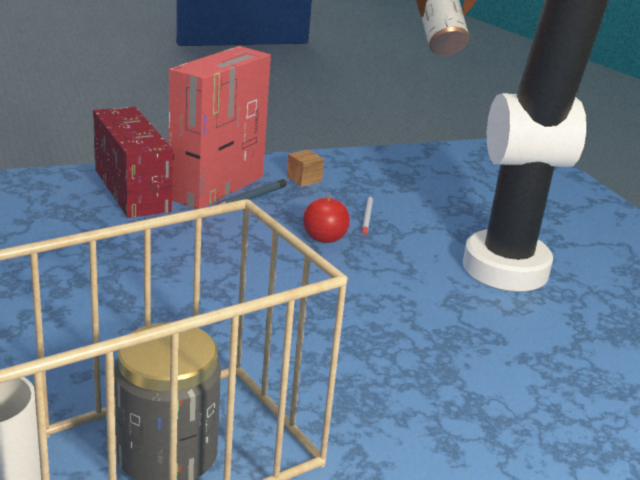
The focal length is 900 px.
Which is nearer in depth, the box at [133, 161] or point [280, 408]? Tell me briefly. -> Looks like point [280, 408].
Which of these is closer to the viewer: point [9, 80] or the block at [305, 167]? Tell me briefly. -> Closer: the block at [305, 167]
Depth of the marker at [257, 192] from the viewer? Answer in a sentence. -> It's 1.27 m away.
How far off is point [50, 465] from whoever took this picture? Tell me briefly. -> About 0.77 m.
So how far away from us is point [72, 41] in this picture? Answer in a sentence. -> Its depth is about 4.25 m.
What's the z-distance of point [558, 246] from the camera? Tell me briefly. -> 1.23 m, roughly.
